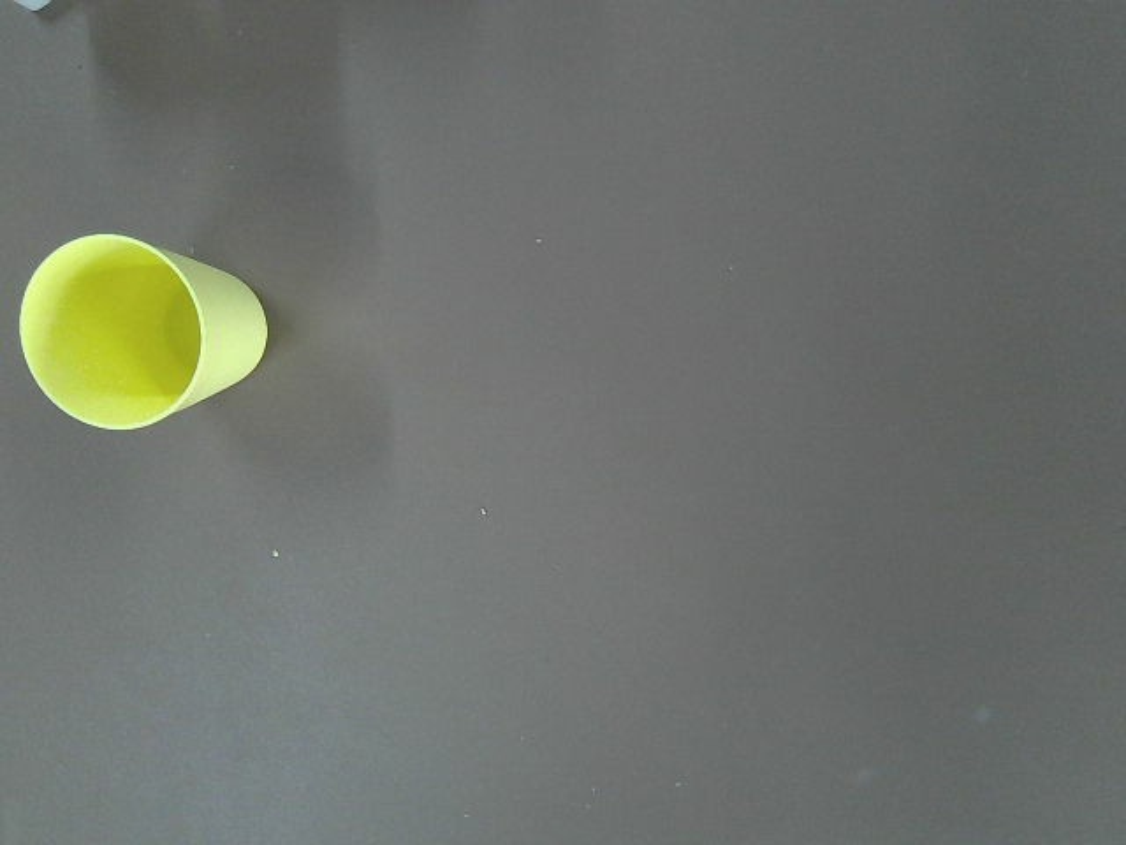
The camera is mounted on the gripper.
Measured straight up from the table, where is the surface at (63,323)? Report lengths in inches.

2.4 inches.

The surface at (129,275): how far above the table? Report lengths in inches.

1.4 inches.

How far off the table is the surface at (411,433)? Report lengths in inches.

0.0 inches.

